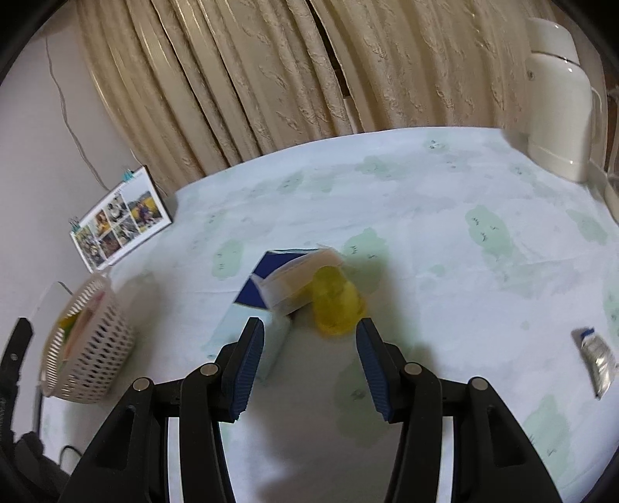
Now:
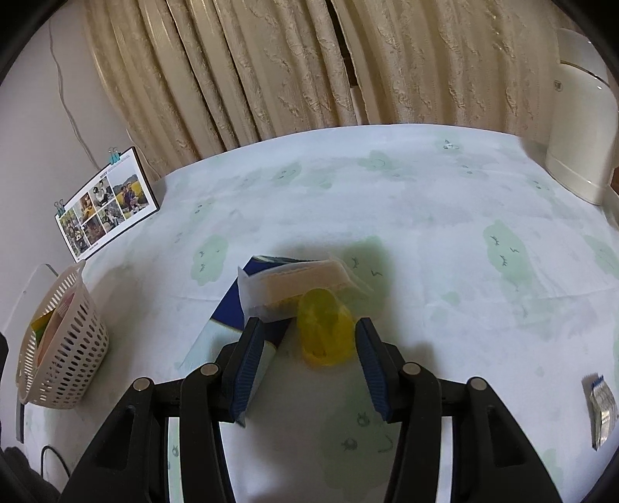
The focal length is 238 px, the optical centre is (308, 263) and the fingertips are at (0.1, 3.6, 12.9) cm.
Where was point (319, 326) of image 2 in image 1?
[328, 299]
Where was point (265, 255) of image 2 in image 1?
[278, 249]
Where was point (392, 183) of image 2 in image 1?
[385, 183]
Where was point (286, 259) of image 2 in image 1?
[296, 250]
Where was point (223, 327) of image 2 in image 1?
[248, 307]
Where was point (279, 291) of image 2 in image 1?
[291, 281]
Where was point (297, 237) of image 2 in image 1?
[304, 234]
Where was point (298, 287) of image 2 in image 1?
[305, 276]
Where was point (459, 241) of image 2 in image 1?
[444, 224]
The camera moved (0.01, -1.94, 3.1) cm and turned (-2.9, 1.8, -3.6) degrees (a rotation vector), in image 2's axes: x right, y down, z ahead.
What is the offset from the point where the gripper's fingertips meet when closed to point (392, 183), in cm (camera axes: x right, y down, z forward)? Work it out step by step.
Match in image 1: (385, 183)
Lens distortion: small
Without the rotation = (385, 183) rotated by (2.9, -1.8, 3.6) degrees = (383, 175)
Parallax in x = 383 - 392 = -9 px, too small to triangulate
Depth ≈ 23.6 cm
Right of the camera ≈ 9.0 cm
Down from the camera ≈ -8.6 cm
From the fingertips = (right, down, depth) - fingertips = (9.0, -8.6, 23.6) - (0.1, 3.6, 12.9) = (8.9, -12.2, 10.7) cm
Would the fingertips close on that exact spot? no
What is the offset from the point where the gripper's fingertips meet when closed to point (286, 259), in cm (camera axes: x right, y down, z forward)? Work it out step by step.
Match in image 1: (296, 250)
Lens distortion: small
Without the rotation = (296, 250) rotated by (2.9, -1.8, 3.6) degrees = (290, 237)
Parallax in y = 237 - 259 = -22 px
Pixels from centre = 237 - 263 = -26 px
Depth = (focal length * move down - pixels from centre * move ahead) / parallax = (238 * (-1.94) - (-26) * 3.1) / (-22) = (-461.72 - (-80.6)) / (-22) = -381.12 / (-22) = 17.3 cm
Right of the camera = (x - centre x) * depth / focal length = (286 - 308) * 17.3 / 238 = -1.6 cm
Down from the camera = (y - centre y) * depth / focal length = (259 - 263) * 17.3 / 238 = -0.3 cm
From the fingertips = (right, down, depth) - fingertips = (-1.6, -0.3, 17.3) - (0.1, 3.6, 12.9) = (-1.7, -3.9, 4.4) cm
Would the fingertips close on that exact spot? no
